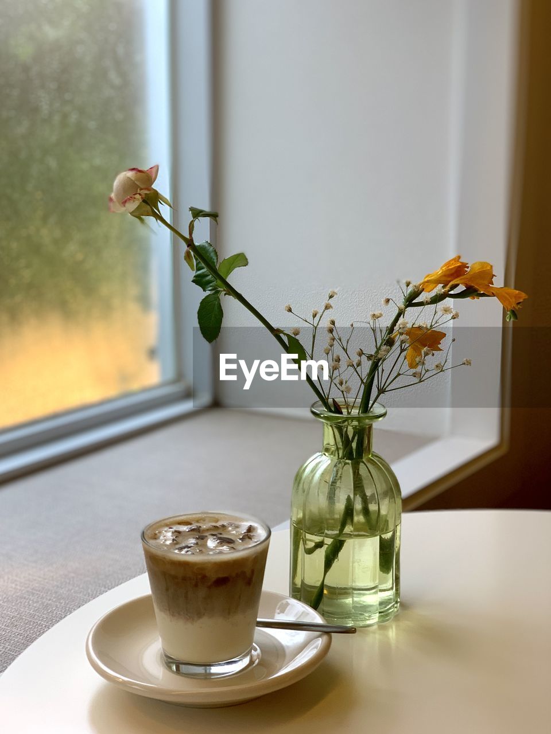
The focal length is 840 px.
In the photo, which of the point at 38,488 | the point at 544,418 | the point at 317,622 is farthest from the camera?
the point at 544,418

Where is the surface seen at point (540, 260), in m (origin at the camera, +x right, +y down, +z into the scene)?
(0.66, -0.26, 2.09)

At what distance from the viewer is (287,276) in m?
1.21

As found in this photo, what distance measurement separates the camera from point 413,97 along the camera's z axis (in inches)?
81.5

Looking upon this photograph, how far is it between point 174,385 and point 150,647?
1.96 metres

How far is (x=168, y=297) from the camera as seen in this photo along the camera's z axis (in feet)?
8.60

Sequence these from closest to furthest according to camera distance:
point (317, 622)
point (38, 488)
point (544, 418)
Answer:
point (317, 622) → point (38, 488) → point (544, 418)

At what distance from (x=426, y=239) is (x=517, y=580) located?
51.5 inches

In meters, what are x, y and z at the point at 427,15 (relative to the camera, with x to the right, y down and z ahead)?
(0.37, -0.86, 2.05)

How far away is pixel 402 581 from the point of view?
883 millimetres

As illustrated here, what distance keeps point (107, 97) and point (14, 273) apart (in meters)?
0.60

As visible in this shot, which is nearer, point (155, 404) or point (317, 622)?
point (317, 622)

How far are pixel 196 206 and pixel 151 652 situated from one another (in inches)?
73.2

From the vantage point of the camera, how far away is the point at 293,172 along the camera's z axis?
199 cm

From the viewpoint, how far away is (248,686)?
0.62 m

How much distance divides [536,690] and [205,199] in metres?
1.88

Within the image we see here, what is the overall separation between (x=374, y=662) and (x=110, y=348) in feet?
6.13

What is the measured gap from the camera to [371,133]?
6.79 ft

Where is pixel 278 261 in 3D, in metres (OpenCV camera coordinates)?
(0.01, -0.18, 1.43)

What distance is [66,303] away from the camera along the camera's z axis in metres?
2.31

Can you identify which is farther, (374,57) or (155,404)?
(155,404)

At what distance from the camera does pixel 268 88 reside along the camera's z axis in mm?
2143
